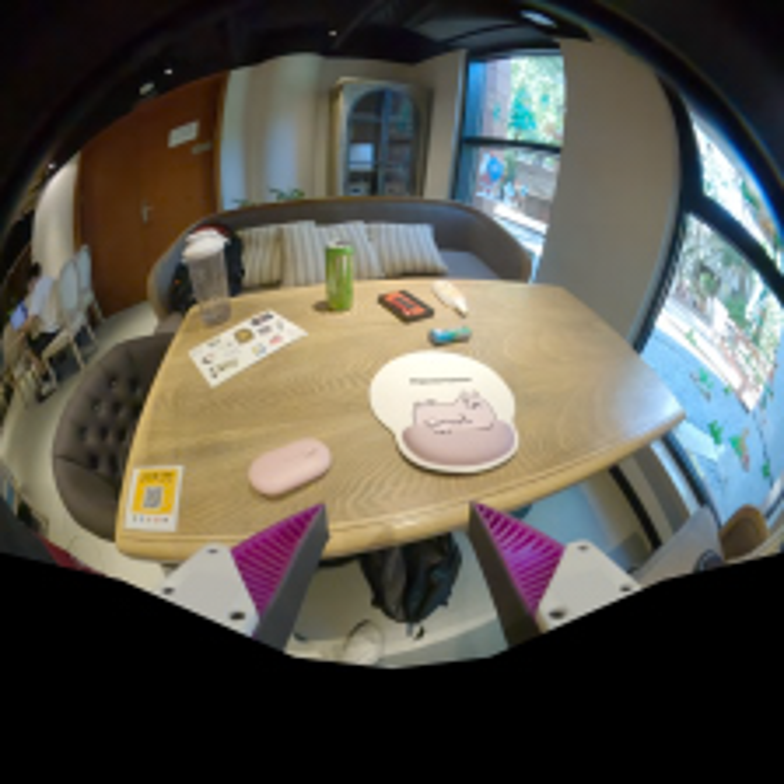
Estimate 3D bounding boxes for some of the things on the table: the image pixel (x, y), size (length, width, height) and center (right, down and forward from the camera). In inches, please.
cat mouse pad: [442, 411]; [9.3, 8.5, 0.8]; [3.1, 0.4, 17.7] in

